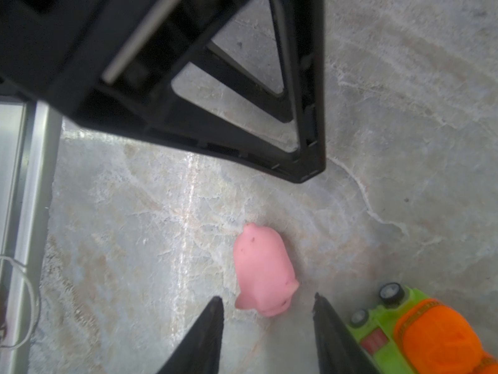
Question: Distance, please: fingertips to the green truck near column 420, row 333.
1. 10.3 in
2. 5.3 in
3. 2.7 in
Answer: 3

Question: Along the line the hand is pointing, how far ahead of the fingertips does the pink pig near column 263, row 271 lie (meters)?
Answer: 0.016 m

